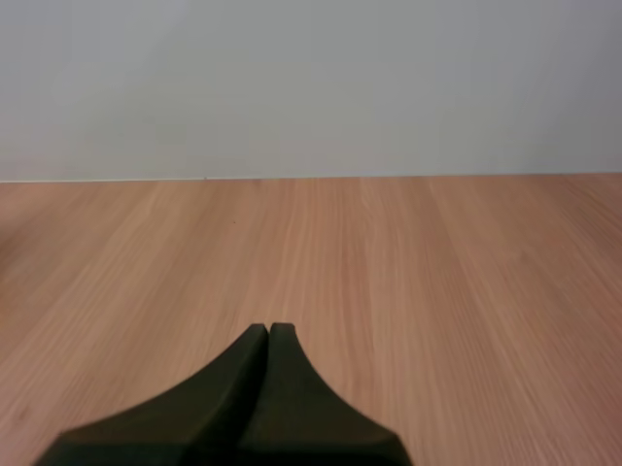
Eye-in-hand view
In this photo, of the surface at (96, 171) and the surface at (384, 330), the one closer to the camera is the surface at (384, 330).
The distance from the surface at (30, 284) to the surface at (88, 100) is 9.2 inches.
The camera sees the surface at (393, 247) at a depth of 14.2 inches.
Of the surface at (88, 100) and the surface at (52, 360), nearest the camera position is the surface at (52, 360).
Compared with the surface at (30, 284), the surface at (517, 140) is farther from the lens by 4.3 inches.
